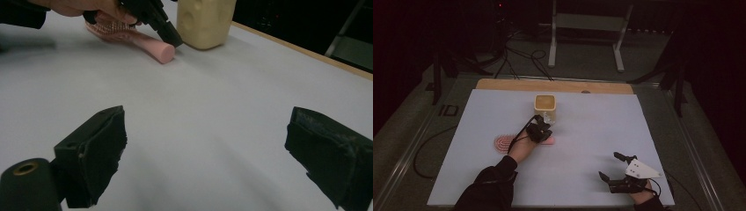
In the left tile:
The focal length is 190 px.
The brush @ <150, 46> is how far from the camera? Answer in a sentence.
From the viewpoint of this photo, the brush @ <150, 46> is 30.9 cm away.
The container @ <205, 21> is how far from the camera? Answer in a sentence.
From the viewpoint of this photo, the container @ <205, 21> is 31.8 cm away.
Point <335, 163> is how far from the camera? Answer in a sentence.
From the viewpoint of this photo, point <335, 163> is 6.5 cm away.
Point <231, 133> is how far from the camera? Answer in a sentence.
From the viewpoint of this photo, point <231, 133> is 20.6 cm away.
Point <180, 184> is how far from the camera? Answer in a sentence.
From the viewpoint of this photo, point <180, 184> is 15.6 cm away.
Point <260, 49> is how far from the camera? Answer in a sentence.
From the viewpoint of this photo, point <260, 49> is 39.1 cm away.
